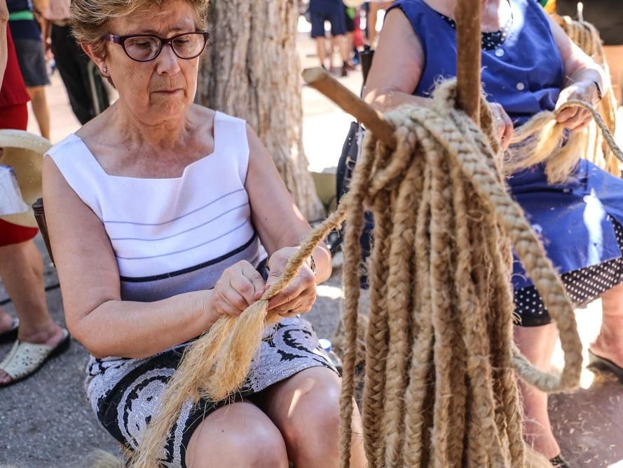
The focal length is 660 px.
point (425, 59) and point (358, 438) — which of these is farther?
point (425, 59)

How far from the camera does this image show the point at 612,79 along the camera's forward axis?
4432 mm

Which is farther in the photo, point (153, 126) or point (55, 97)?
point (55, 97)

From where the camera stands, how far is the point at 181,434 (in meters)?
1.51

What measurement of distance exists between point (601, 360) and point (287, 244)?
148 cm

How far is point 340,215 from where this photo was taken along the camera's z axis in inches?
43.7

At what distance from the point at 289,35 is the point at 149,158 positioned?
2077mm

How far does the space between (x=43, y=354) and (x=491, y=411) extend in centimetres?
230

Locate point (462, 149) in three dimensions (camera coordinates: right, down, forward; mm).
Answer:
(213, -119, 931)

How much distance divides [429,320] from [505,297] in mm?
131

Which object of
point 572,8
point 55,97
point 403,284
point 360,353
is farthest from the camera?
point 55,97

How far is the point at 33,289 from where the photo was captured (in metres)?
2.78

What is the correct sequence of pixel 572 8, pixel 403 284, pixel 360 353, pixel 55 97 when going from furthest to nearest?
pixel 55 97 > pixel 572 8 > pixel 360 353 > pixel 403 284

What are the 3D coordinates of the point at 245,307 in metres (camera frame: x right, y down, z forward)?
(-0.13, 0.15, 1.36)

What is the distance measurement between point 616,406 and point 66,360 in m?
2.23

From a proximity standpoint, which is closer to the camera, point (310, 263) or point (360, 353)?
point (310, 263)

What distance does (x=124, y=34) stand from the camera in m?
1.59

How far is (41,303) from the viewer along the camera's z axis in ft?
9.30

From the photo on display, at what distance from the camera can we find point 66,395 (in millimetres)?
2679

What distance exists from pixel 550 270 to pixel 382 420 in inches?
17.1

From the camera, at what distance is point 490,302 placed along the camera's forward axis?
1.04m

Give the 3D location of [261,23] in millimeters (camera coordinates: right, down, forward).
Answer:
(-260, -1099, 3477)

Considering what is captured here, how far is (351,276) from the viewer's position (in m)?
1.07
